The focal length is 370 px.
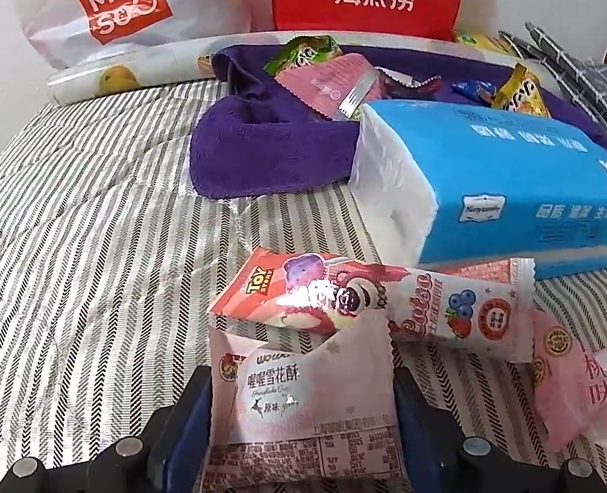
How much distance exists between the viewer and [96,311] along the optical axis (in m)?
0.142

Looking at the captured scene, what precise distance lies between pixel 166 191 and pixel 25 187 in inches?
5.09

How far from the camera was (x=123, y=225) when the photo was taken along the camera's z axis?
18.3 centimetres

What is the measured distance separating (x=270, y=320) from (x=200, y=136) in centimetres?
11.4

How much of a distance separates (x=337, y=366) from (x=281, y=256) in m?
0.055

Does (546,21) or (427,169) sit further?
(546,21)

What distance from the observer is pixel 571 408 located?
89 millimetres

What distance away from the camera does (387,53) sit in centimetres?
34.9

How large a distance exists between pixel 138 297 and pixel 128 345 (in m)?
0.024

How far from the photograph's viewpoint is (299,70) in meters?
0.215

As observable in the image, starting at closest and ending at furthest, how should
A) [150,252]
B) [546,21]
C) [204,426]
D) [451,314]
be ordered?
[204,426] → [451,314] → [150,252] → [546,21]

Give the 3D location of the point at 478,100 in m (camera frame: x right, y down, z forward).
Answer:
(0.177, -0.152, 0.329)

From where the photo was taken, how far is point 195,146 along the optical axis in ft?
0.635

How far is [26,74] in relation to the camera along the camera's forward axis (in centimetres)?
42.1

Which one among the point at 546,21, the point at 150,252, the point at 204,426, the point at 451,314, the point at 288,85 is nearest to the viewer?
the point at 204,426

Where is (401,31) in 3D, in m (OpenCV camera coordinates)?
(0.119, -0.268, 0.390)

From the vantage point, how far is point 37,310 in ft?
0.468

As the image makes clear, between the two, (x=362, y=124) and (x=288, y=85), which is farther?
(x=288, y=85)

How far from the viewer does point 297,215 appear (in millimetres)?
191

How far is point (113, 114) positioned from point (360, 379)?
0.328m

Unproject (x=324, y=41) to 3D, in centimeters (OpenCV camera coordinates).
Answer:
(1.8, -17.5, 28.1)

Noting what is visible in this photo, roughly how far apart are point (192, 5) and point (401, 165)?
1.061 feet

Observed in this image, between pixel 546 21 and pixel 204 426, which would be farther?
pixel 546 21
